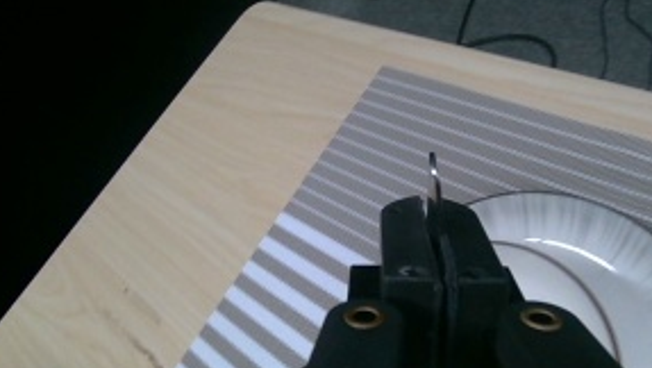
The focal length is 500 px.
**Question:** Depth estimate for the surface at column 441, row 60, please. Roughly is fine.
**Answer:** 40 cm

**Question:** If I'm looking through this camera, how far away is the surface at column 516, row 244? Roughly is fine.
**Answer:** 27 cm

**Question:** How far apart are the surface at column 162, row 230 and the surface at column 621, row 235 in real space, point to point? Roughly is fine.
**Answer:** 36 cm

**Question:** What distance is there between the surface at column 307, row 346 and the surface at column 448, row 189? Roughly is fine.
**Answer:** 14 cm

